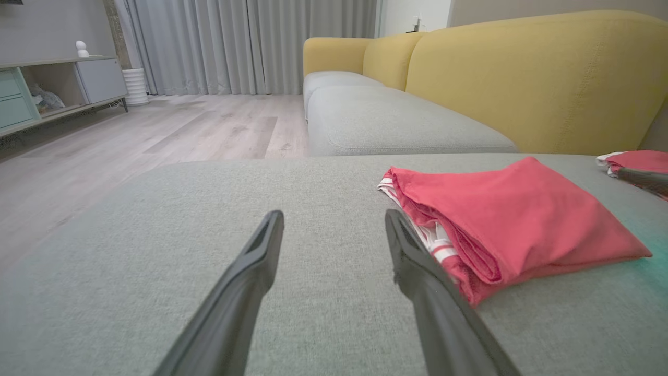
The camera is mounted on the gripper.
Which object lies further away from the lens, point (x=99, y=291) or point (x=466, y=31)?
Point (x=466, y=31) lies farther out.
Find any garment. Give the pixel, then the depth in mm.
(x=512, y=208), 227 mm
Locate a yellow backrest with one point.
(x=522, y=73)
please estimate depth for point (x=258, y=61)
Roughly 3260 mm.
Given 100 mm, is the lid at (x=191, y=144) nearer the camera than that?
I don't see the lid anywhere in the frame.
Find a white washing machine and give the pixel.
I can't answer that: there isn't a white washing machine in the photo.
